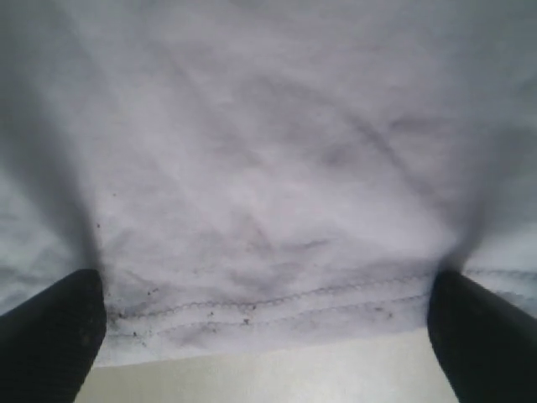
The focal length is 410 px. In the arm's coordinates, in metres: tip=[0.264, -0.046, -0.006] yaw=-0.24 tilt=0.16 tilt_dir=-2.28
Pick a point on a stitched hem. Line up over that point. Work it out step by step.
Stitched hem: at (268, 311)
Spot straight below the gripper: (266, 284)
Offset right in the picture ≈ 0.000 m
Offset up in the picture ≈ -0.010 m
Picture right, in the arm's axes = (cos(yaw), sin(yaw)) = (cos(-0.24), sin(-0.24)) = (0.971, -0.238)
Picture up, in the arm's axes = (-sin(yaw), cos(yaw)) = (0.238, 0.971)
Move = offset right * picture right + offset up * picture up = 0.000 * (0.971, -0.238) + (-0.010) * (0.238, 0.971) = (-0.002, -0.010) m
Goal = tip + move = (0.264, -0.046) + (-0.002, -0.010) = (0.262, -0.056) m
Length of the move = sqrt((-0.002)^2 + (-0.010)^2) = 0.010 m
Lined up already (within 0.02 m)? 0.010 < 0.02, so yes
